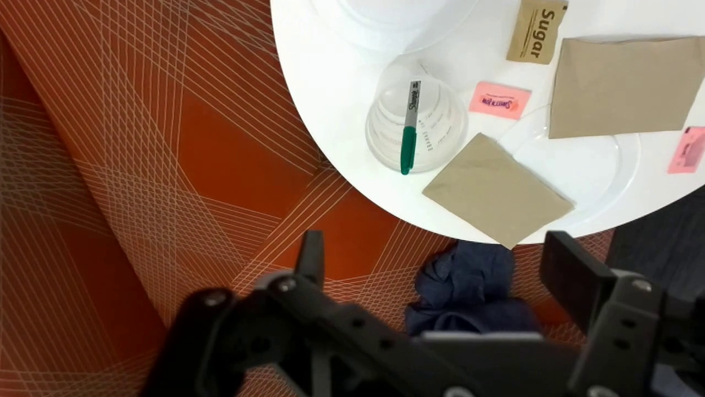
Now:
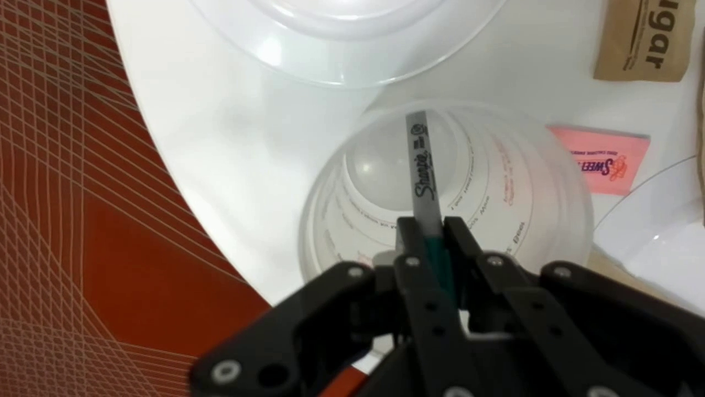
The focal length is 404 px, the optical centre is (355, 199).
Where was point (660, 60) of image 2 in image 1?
[537, 54]
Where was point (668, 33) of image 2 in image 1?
[542, 41]
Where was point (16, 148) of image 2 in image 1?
[141, 53]
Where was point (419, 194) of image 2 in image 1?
[410, 108]
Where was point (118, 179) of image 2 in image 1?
[210, 81]
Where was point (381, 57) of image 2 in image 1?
[402, 40]
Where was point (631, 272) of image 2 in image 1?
[517, 160]
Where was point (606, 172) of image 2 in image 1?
[508, 107]
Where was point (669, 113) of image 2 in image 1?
[541, 80]
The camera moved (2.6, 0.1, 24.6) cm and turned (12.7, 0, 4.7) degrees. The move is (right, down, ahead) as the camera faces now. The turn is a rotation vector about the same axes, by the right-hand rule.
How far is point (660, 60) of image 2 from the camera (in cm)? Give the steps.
In image 1: (537, 54)
Lens distortion: small
Without the rotation = (537, 54) rotated by (-12.7, 0, -4.7) degrees = (519, 136)
Parallax in x = 519 − 660 = -141 px
Pixels from centre = 519 − 355 = 164 px
Depth = (focal length × move right − pixels from centre × move ahead) ÷ parallax = (404 × 2.6 − 164 × 24.6) ÷ (-141) = (1050.4 − 4034.4) ÷ (-141) = -2984 ÷ (-141) = 21.2 cm
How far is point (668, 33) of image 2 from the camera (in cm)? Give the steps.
In image 1: (542, 41)
Lens distortion: small
Without the rotation = (542, 41) rotated by (-12.7, 0, -4.7) degrees = (521, 124)
Parallax in x = 521 − 668 = -147 px
Pixels from centre = 521 − 355 = 166 px
Depth = (focal length × move right − pixels from centre × move ahead) ÷ parallax = (404 × 2.6 − 166 × 24.6) ÷ (-147) = (1050.4 − 4083.6) ÷ (-147) = -3033.2 ÷ (-147) = 20.6 cm
